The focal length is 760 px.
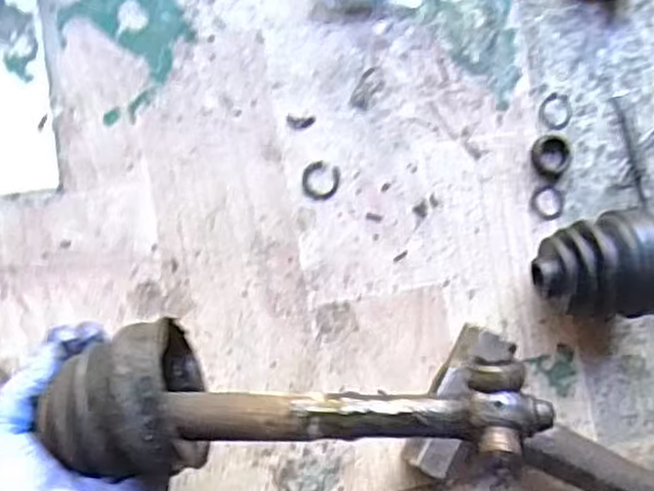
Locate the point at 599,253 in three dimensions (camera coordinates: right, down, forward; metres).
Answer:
(0.188, 0.005, 0.525)

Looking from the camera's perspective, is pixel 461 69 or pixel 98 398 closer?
pixel 98 398

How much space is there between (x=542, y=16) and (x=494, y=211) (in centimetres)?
16.3

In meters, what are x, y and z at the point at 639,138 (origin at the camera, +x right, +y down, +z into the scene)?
(0.250, -0.086, 0.609)

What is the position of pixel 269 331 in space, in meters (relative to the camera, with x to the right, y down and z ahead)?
(-0.042, 0.062, 0.543)

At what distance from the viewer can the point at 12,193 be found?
523 mm

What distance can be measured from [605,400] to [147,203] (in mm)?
377

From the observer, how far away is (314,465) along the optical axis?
539mm

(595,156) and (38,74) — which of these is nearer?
(38,74)

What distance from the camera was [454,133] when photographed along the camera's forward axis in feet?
1.90

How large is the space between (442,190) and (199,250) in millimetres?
187

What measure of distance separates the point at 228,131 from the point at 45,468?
0.27m

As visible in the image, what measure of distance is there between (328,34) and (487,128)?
14.1cm

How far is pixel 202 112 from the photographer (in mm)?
548

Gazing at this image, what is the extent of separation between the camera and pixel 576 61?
608 mm

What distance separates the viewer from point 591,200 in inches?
23.60

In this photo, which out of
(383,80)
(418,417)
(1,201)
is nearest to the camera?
(418,417)

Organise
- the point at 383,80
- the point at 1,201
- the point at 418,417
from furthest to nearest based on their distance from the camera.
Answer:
the point at 383,80 > the point at 1,201 > the point at 418,417

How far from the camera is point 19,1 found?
0.54 m

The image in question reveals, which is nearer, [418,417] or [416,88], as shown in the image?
[418,417]

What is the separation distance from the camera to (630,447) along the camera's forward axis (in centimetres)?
59.0

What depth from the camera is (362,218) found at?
563mm

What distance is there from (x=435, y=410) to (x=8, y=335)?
30.4 cm
